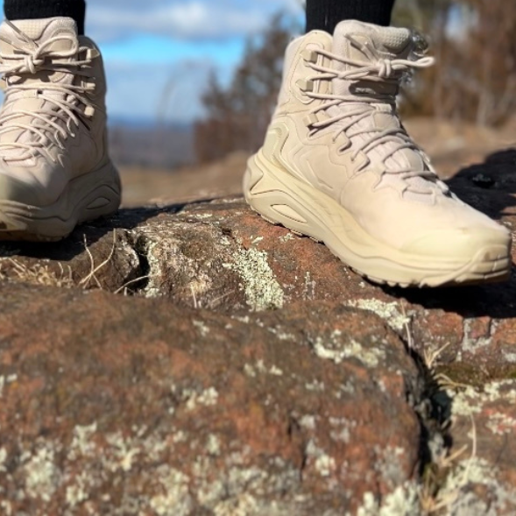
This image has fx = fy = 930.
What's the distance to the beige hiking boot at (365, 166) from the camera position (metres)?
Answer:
0.860 metres.
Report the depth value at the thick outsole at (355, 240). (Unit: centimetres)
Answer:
84.2 centimetres.
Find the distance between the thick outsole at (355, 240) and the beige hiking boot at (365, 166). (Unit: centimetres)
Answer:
7.0 centimetres.
